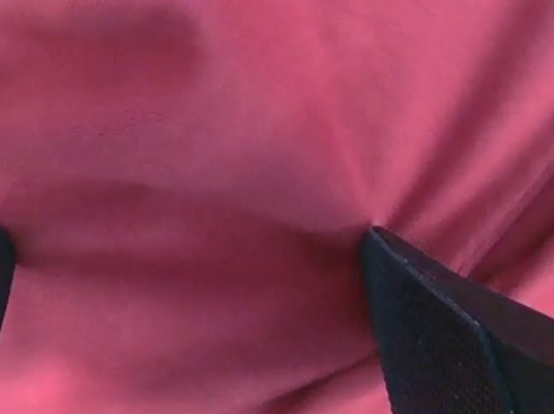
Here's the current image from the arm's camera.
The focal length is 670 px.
Question: Please identify which of the spot at pixel (333, 362) and the spot at pixel (461, 51) is nearest the camera.
Answer: the spot at pixel (461, 51)

Question: please estimate depth for the spot at pixel (357, 369)
[inches]
Answer: 6.5 inches

Question: Checking: how far is the spot at pixel (21, 362) from my camera right now, in inches?
Answer: 6.0 inches

